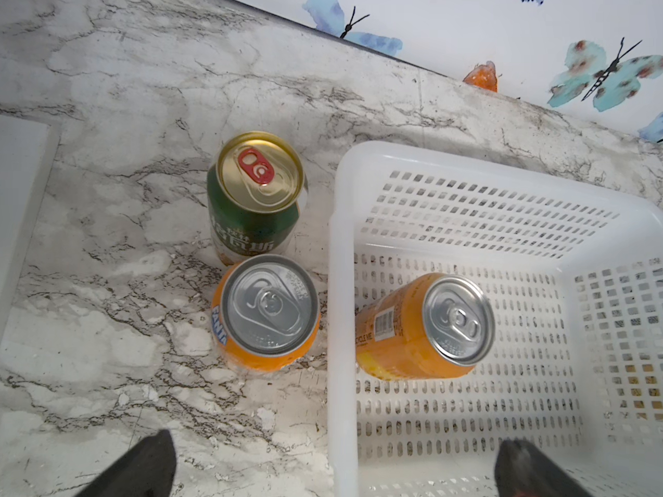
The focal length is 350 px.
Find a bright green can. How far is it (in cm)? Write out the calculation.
Pixel: (258, 186)
Edges: (209, 201), (306, 190)
Apparent span = √((306 − 209)² + (201 − 190)²) = 98 px
Actual span ≈ 6.0 cm
Depth = focal length × actual span / apparent span = 350 × 6.0 / 98 = 21.4 cm
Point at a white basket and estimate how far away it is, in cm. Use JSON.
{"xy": [570, 251], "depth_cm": 38.4}
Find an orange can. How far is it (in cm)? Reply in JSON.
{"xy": [424, 333], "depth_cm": 21.1}
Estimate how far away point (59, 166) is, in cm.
28.9
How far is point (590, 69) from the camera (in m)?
0.472
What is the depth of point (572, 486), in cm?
7.5
